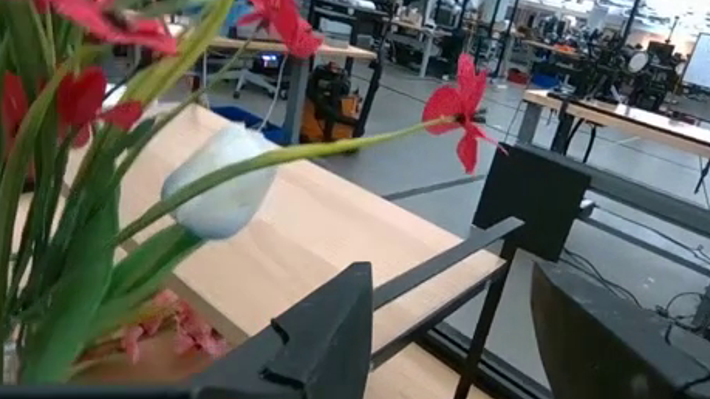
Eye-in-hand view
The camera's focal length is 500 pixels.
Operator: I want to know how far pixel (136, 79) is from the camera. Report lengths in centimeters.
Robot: 17.3
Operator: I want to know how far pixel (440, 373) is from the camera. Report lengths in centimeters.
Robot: 45.4
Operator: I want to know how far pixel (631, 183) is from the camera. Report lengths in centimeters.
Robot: 228.3
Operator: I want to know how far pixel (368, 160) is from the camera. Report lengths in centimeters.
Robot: 347.7
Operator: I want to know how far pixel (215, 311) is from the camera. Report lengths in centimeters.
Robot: 25.9
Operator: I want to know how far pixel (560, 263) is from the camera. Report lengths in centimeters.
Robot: 257.7
